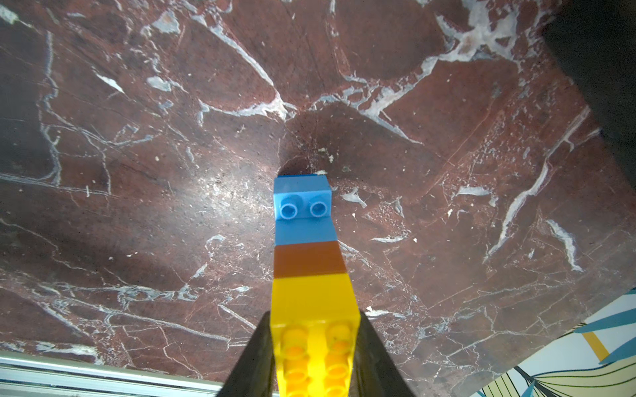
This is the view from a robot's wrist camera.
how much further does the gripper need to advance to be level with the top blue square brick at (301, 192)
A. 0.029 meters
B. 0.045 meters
B.
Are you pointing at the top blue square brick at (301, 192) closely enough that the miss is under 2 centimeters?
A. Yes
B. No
B.
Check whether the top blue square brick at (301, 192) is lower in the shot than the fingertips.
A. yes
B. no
B.
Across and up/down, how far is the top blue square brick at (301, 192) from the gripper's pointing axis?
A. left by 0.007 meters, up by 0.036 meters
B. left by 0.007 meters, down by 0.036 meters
A.
